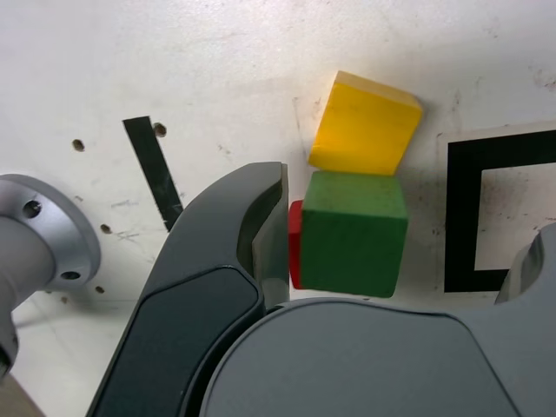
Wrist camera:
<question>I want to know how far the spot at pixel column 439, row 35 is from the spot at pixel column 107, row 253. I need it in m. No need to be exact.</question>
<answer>0.27m.</answer>
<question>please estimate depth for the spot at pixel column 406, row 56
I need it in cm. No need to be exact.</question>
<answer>17cm.</answer>
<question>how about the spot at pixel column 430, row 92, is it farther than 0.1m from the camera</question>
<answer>Yes.</answer>
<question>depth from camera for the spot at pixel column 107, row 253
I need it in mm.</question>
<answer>273mm.</answer>
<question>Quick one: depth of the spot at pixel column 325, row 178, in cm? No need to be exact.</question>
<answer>15cm.</answer>
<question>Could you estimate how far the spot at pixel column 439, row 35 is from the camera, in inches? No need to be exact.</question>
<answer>6in.</answer>
